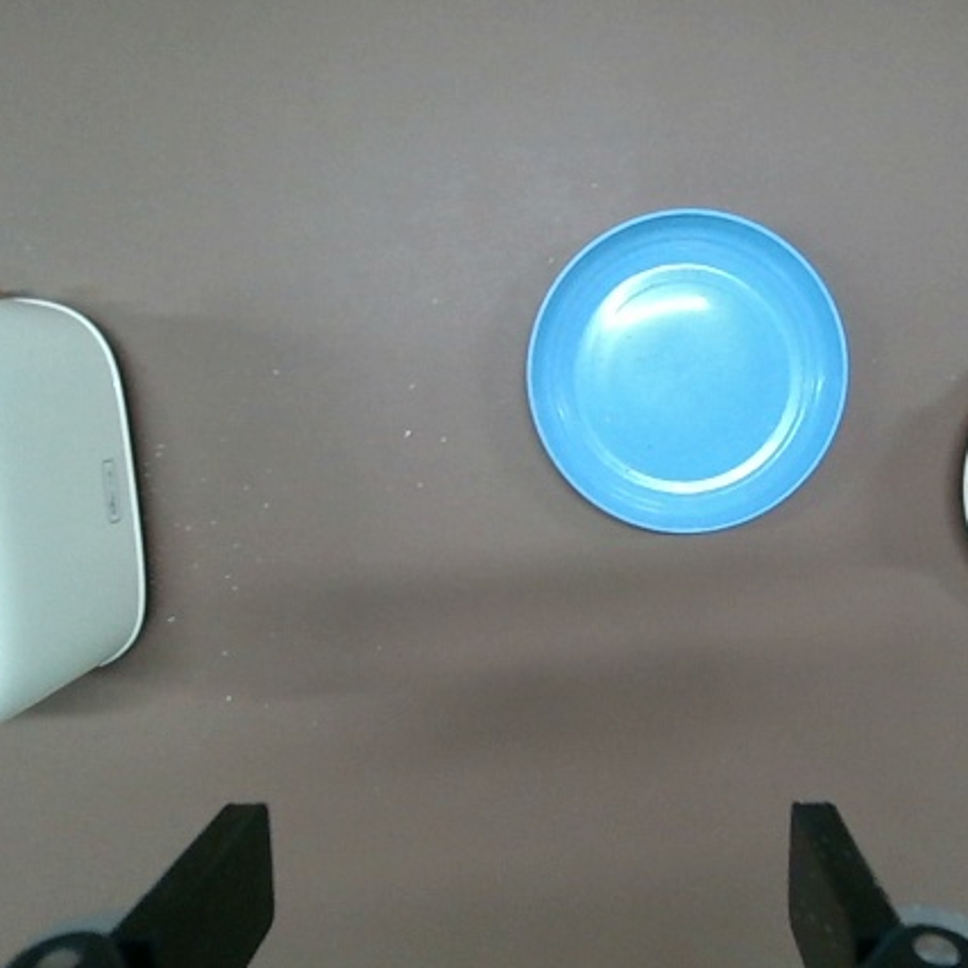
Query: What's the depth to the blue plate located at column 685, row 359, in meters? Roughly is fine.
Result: 0.55 meters
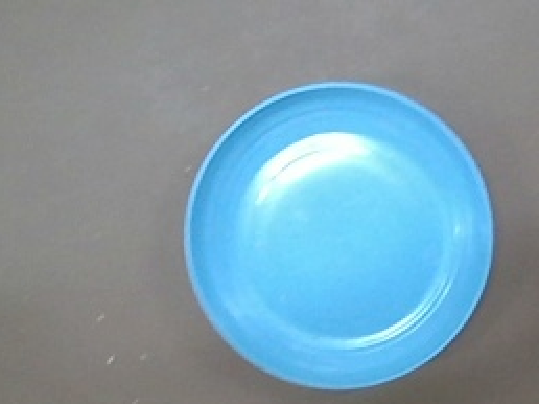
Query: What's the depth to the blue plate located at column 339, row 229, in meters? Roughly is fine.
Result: 0.54 meters
